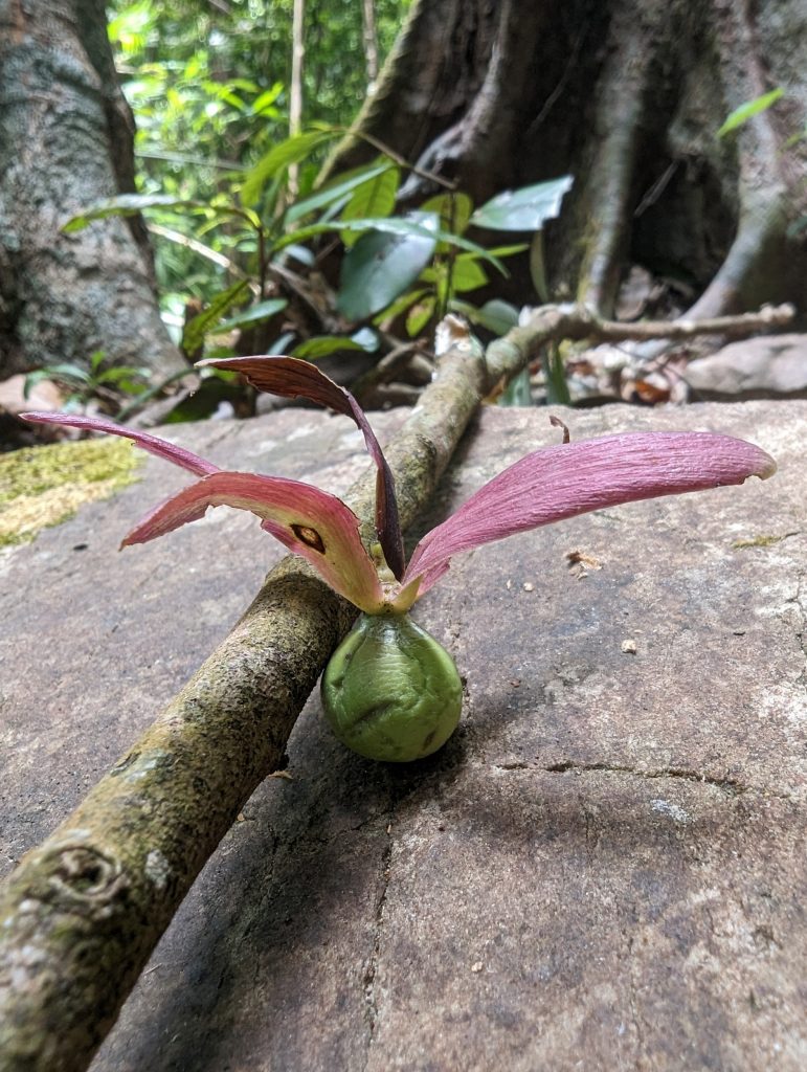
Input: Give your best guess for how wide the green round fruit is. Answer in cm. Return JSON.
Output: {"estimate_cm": 2.6}
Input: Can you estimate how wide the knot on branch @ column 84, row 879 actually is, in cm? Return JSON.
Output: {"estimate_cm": 0.9}
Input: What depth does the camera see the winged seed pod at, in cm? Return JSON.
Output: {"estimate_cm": 17.1}
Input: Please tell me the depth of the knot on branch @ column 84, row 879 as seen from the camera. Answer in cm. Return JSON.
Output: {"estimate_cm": 12.5}
